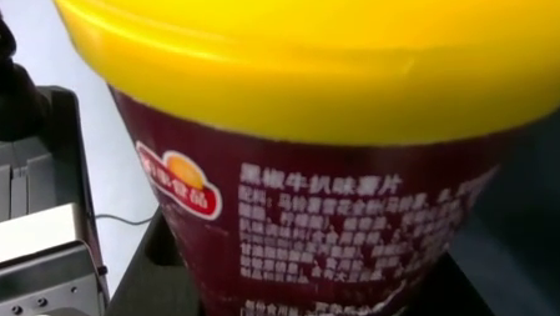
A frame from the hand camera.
**What's the z-distance of point <92, 133> from the camera?**
5ft.

**At what distance from the camera does point <54, 48> appear?**
6ft.

**Check: point <53, 23> nearer than 20ft to camera? Answer yes or no.**
Yes.

**For point <28, 111> and point <51, 31>, which is farther from the camera?**
Point <51, 31>.

